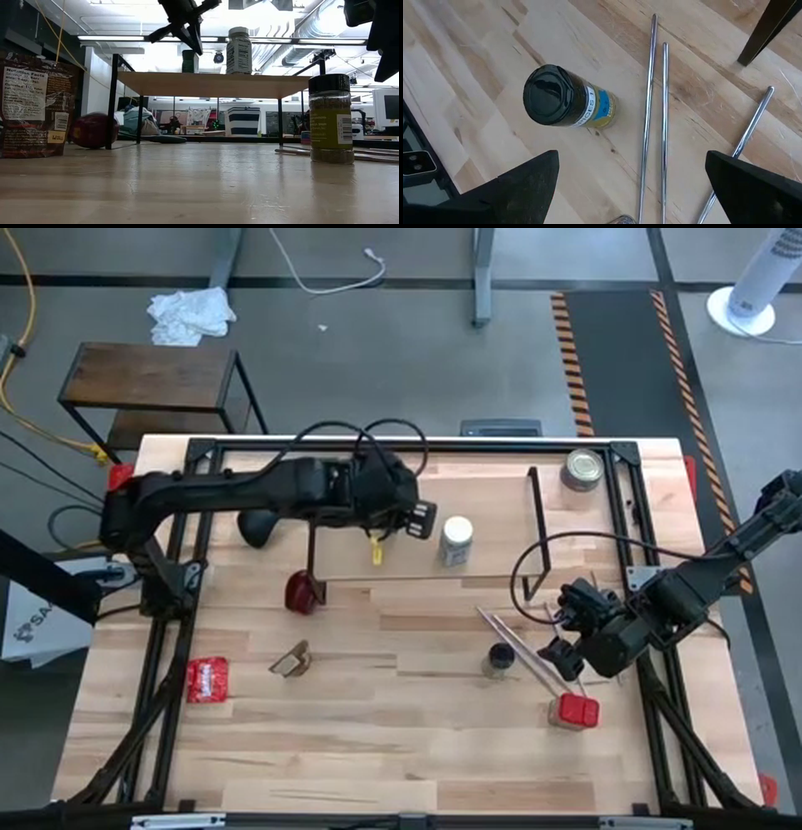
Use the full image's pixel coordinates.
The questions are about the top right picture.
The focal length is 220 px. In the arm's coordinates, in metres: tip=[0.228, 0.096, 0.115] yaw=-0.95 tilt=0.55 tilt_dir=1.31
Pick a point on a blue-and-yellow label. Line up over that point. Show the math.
Blue-and-yellow label: at (603, 105)
Where the gripper would land: (667, 146)
Offset right in the picture ≈ -0.052 m
Offset up in the picture ≈ 0.039 m
Picture right, in the arm's axes = (cos(yaw), sin(yaw)) = (cos(-0.95), sin(-0.95)) = (0.582, -0.813)
Picture up, in the arm's axes = (-sin(yaw), cos(yaw)) = (0.813, 0.582)
Move = offset right · picture right + offset up · picture up = -0.052 · (0.582, -0.813) + 0.039 · (0.813, 0.582) = (0.001, 0.065) m
Target = tip + move = (0.228, 0.096) + (0.001, 0.065) = (0.229, 0.161) m
Distance to move = √(0.001² + 0.065²) = 0.065 m
Lined up already (within 0.02 m)? 0.065 ≥ 0.02, so no
